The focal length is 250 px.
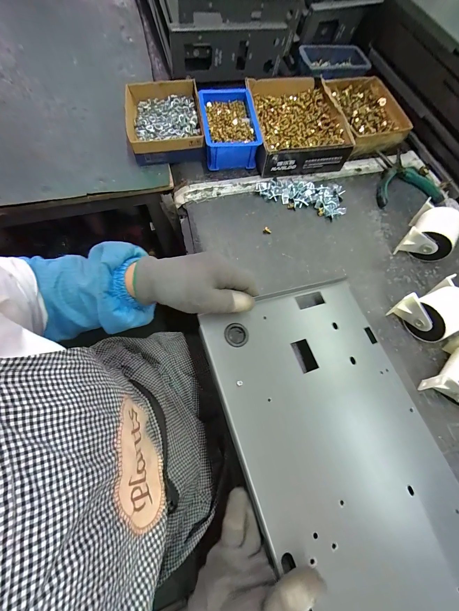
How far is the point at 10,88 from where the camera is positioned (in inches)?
20.76

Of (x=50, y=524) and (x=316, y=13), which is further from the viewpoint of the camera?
(x=316, y=13)

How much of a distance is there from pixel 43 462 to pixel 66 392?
0.163ft

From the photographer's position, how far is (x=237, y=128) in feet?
1.455

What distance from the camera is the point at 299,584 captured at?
0.655ft

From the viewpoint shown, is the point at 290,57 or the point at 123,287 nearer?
the point at 123,287

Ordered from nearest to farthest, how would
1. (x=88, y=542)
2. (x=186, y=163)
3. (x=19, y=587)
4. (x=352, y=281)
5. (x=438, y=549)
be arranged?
(x=19, y=587) < (x=88, y=542) < (x=438, y=549) < (x=352, y=281) < (x=186, y=163)

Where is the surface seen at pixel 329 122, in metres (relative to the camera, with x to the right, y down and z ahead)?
(0.200, -0.366, 0.497)

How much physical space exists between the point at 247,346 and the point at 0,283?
0.820ft

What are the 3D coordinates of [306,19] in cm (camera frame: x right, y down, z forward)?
(16.3, -60.6, 52.8)

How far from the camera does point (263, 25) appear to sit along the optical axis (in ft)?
1.638

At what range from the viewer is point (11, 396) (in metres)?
0.166

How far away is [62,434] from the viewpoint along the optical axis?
18.3 cm

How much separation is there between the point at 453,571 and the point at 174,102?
0.769m

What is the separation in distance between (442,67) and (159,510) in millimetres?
789

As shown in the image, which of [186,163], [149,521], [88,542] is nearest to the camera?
[88,542]

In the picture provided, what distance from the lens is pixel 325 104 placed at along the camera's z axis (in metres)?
0.504

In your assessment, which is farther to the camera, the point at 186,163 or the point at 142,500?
the point at 186,163

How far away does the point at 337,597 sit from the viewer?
0.242m

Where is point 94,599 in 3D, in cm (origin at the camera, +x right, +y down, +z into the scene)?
(-9.1, 19.8, 16.8)

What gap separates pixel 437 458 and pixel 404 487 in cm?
6.2

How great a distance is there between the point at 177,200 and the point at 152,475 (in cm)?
40.7

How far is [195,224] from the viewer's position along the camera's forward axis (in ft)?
1.356
